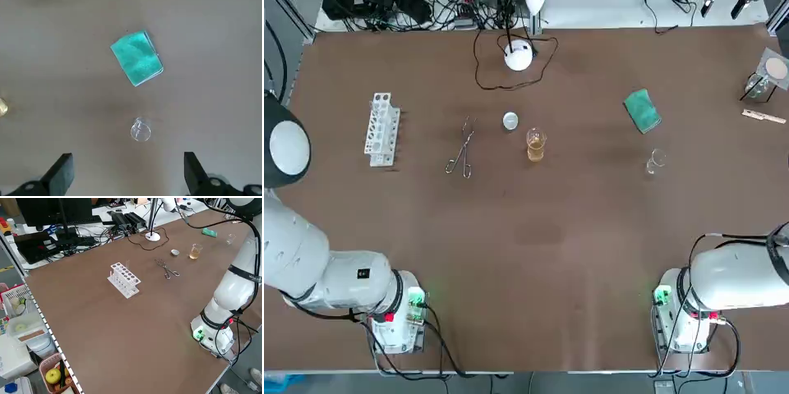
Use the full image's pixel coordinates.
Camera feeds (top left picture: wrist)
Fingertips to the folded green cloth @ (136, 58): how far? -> I estimate 44.1 centimetres.
